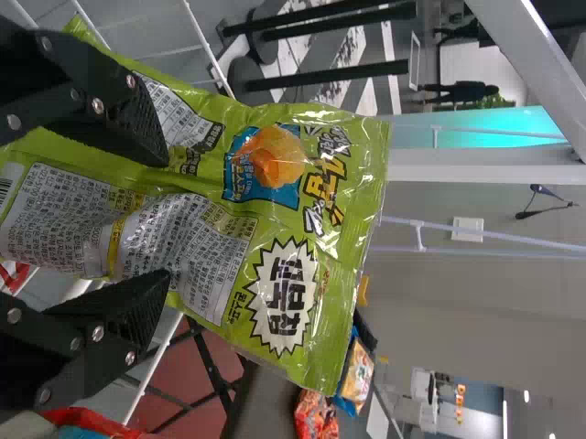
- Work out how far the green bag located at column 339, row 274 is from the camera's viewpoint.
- About 18.4 centimetres
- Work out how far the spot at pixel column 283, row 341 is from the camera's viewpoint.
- About 15.9 centimetres
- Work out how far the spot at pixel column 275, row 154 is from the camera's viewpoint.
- About 18.0 centimetres
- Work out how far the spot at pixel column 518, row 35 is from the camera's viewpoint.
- About 14.4 centimetres
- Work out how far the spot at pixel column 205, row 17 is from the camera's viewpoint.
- About 170.2 centimetres
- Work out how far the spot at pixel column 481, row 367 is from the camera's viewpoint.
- About 163.0 centimetres
